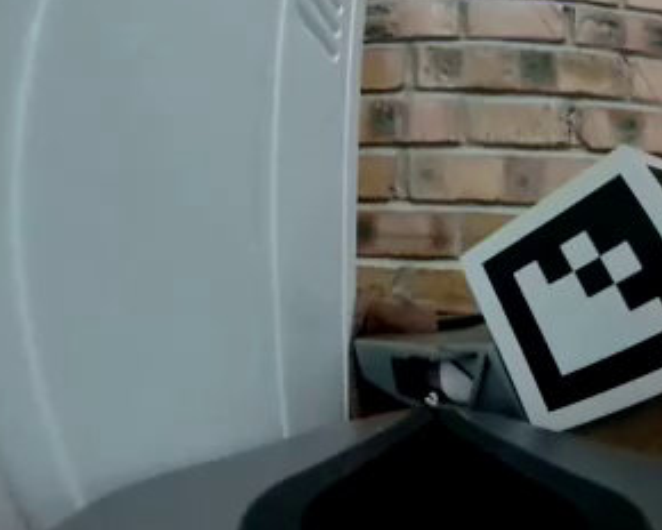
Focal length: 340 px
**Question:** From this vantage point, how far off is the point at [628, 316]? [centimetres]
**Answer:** 6.6cm or so.

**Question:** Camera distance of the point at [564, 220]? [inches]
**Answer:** Somewhere near 3.2in.

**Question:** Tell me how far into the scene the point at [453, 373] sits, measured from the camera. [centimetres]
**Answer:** Approximately 13.4cm.

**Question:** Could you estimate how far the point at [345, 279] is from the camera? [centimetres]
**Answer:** Roughly 20.5cm from the viewpoint.

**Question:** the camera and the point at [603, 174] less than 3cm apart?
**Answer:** No

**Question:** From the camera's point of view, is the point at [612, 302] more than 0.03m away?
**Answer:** Yes

